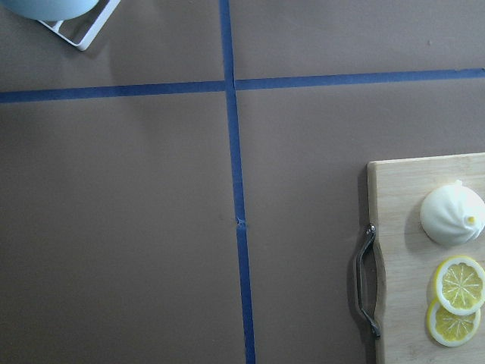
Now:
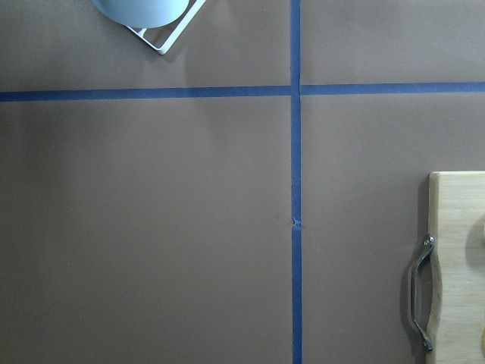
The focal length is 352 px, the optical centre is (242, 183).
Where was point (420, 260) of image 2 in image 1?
[364, 249]
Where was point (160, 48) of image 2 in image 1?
[79, 44]
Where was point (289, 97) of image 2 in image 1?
[223, 93]
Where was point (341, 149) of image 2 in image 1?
[280, 144]
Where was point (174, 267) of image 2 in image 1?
[113, 280]
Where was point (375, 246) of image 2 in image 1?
[320, 239]
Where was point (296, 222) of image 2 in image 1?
[240, 221]
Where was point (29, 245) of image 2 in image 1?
out of view
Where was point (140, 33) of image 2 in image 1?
[55, 28]
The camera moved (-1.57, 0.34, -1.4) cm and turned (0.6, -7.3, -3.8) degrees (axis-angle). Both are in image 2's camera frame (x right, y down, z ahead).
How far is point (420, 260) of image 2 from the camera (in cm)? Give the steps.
In image 1: (364, 249)
Lens distortion: small
With the camera's turn undone = (364, 249) rotated by (-0.6, 7.3, 3.8) degrees = (412, 266)
Parallax in x = 412 - 420 = -8 px, too small to triangulate
Depth by eye ≈ 35.4 cm
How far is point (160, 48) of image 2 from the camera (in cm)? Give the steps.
In image 1: (79, 44)
Lens distortion: small
With the camera's turn undone = (79, 44) rotated by (-0.6, 7.3, 3.8) degrees = (140, 46)
Parallax in x = 140 - 160 = -20 px
Pixels from centre = 140 - 242 = -102 px
Depth = (focal length × move right - pixels from centre × move ahead) / parallax = (352 × (-1.57) - (-102) × (-1.4)) / (-20) = (-552.64 - 142.8) / (-20) = -695.44 / (-20) = 34.8 cm
